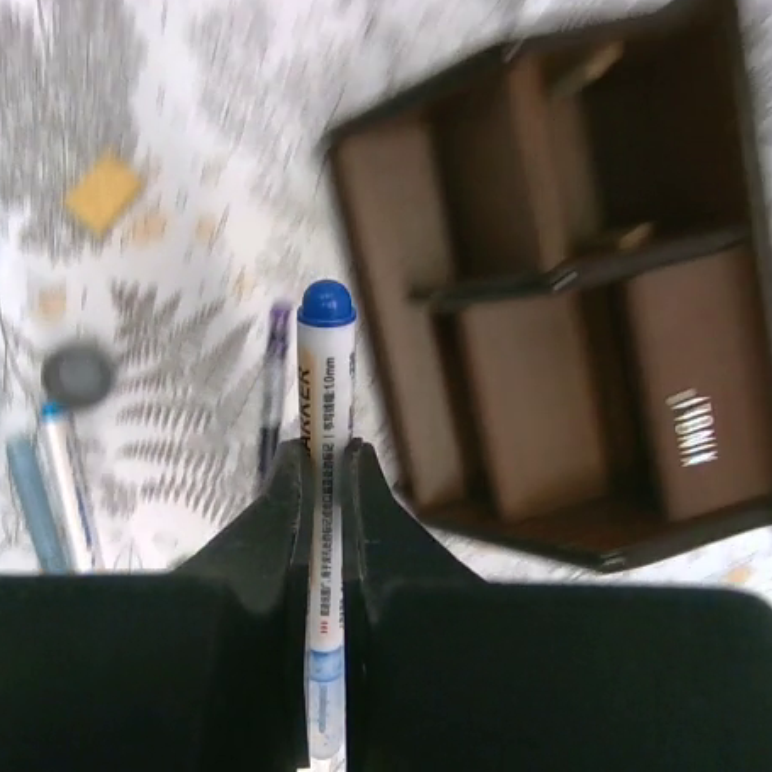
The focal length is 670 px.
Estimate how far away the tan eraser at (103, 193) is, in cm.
30.3
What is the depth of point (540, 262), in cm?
22.2
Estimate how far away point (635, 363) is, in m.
0.242
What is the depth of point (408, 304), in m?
0.306
